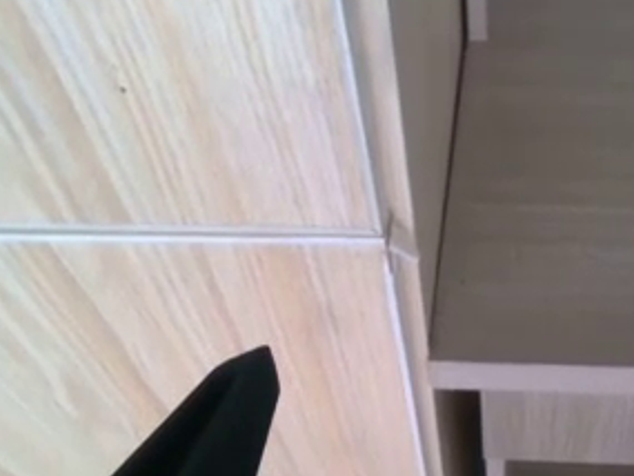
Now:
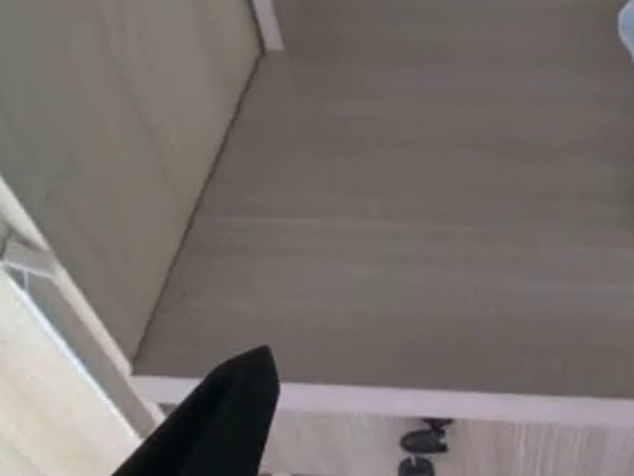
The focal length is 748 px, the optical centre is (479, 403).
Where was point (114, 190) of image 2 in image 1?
[427, 176]
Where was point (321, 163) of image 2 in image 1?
[558, 151]
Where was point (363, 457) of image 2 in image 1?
[609, 440]
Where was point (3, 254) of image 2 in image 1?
[389, 238]
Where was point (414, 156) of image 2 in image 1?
out of view
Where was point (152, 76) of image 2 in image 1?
[438, 64]
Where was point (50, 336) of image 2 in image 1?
[388, 321]
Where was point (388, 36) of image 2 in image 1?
[585, 26]
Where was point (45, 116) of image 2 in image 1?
[413, 101]
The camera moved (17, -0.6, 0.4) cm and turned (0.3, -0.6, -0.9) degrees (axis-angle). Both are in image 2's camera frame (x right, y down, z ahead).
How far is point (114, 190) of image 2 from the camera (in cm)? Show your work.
In image 1: (427, 176)
Lens distortion: small
With the camera's turn undone = (427, 176) rotated by (-0.3, 0.6, 0.9) degrees = (438, 180)
Disparity in x = 438 - 114 = 324 px
Pixels from centre = 438 - 479 = -41 px
Depth = (focal length * move right - pixels from centre * move ahead) / disparity = (748 * 17 - (-41) * 0.4) / 324 = (12716 - (-16.4)) / 324 = 12732.4 / 324 = 39.3 cm
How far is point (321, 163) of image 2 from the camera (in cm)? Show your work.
In image 1: (558, 151)
Lens distortion: small
With the camera's turn undone = (558, 151) rotated by (-0.3, 0.6, 0.9) degrees = (570, 156)
Disparity in x = 570 - 321 = 249 px
Pixels from centre = 570 - 479 = 91 px
Depth = (focal length * move right - pixels from centre * move ahead) / disparity = (748 * 17 - 91 * 0.4) / 249 = (12716 - 36.4) / 249 = 12679.6 / 249 = 50.9 cm
